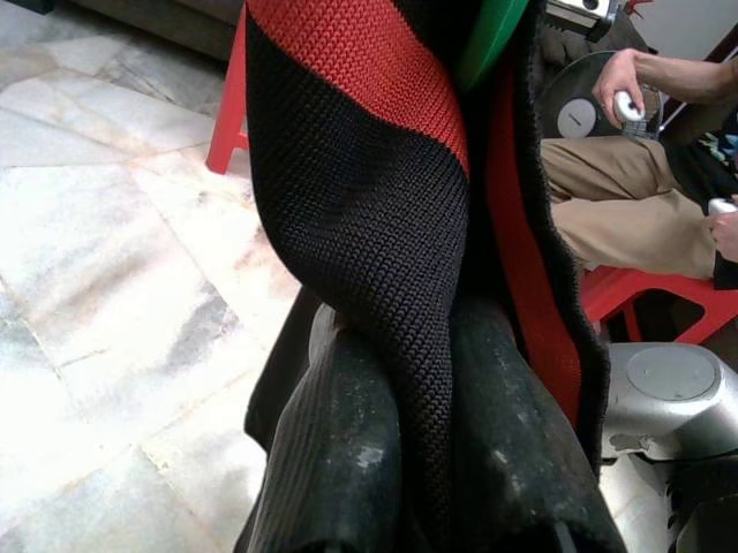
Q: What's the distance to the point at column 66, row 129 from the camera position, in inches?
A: Approx. 41.8 inches
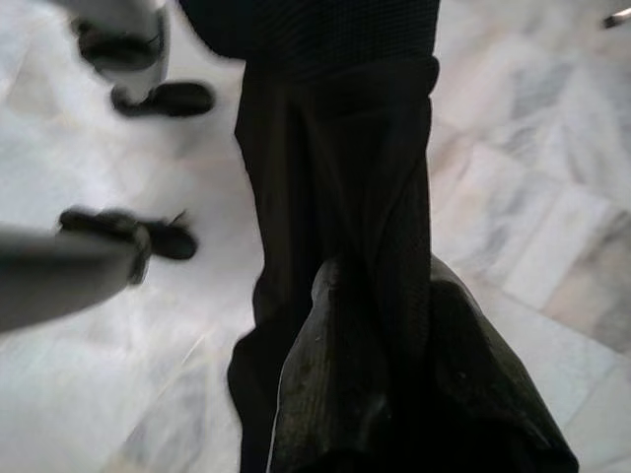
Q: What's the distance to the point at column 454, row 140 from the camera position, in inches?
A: Approx. 34.4 inches
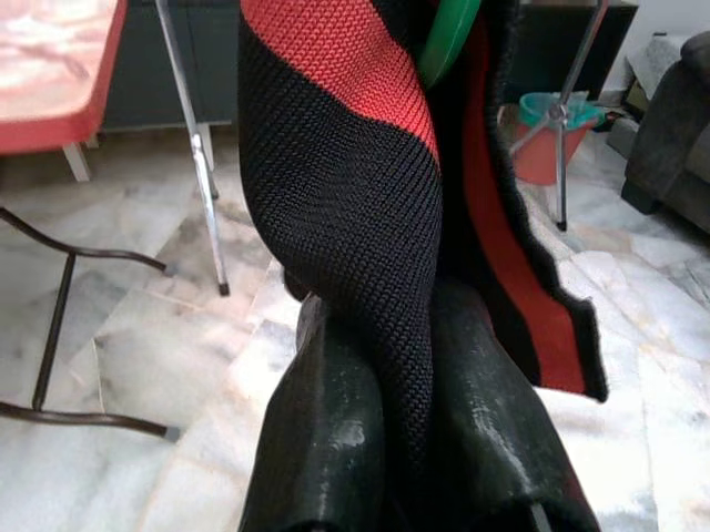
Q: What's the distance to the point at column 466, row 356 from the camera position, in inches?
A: Approx. 2.4 inches
